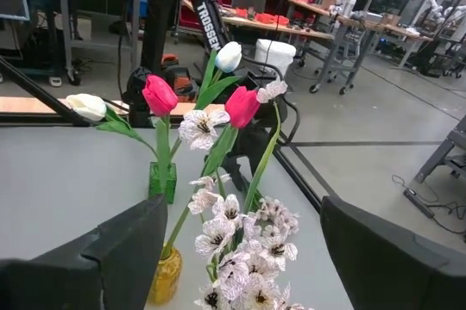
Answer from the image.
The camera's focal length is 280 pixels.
### As viewed from the wrist camera, by how much is the pink-red tulip at (158, 93) above or below the gripper's line in cm? Digits only. Positive means up.
1.3

